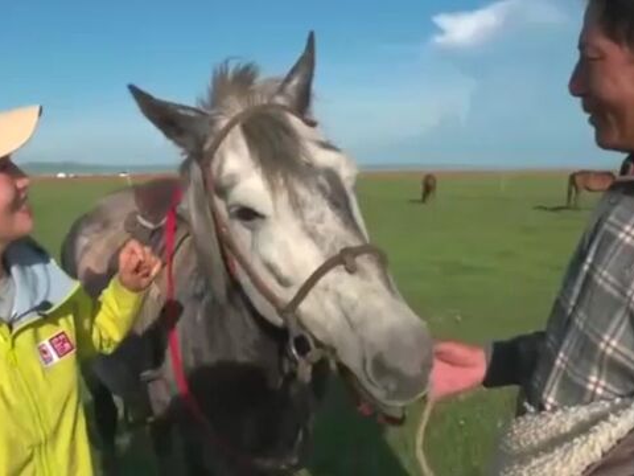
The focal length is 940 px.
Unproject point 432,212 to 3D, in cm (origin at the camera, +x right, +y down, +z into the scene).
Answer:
(474, -106, 3851)

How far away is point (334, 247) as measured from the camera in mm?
3406

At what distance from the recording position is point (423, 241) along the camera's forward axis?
2663 centimetres

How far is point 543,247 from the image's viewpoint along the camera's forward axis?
2427cm

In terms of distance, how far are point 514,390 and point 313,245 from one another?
5143 millimetres

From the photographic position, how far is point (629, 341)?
5.29ft

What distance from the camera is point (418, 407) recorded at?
7.38 meters

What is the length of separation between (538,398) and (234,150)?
222cm

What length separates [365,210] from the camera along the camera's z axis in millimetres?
38568

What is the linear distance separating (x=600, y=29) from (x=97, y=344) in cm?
209

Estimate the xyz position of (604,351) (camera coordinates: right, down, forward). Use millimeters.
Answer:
(503, 198, 1645)

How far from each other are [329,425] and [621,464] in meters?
6.05

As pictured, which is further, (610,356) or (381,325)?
(381,325)

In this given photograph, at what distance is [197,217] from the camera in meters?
4.01

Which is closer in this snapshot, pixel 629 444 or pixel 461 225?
pixel 629 444

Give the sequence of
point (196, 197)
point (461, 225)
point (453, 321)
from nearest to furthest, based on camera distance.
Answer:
point (196, 197) < point (453, 321) < point (461, 225)

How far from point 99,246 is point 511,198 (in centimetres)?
4169

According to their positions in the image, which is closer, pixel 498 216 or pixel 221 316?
pixel 221 316

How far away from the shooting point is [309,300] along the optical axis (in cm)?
348

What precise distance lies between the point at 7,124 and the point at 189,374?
1896mm

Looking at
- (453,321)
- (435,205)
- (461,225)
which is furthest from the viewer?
(435,205)

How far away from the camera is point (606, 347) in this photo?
1640 mm

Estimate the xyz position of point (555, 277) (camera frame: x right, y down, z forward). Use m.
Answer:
(4.72, 0.77, 18.61)
